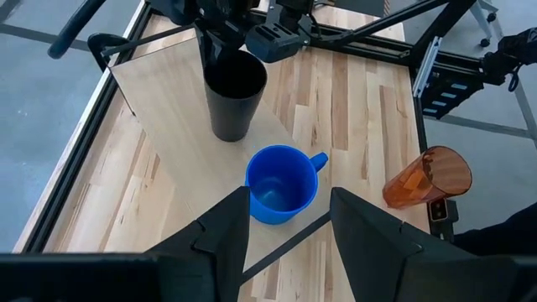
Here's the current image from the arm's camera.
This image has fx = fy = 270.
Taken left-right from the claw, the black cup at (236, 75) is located 5.7 cm to the left.
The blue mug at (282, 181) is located 28.5 cm from the end effector's fingertips.
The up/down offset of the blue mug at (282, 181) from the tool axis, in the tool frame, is 11.7 cm down.
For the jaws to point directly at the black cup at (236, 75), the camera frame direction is up.
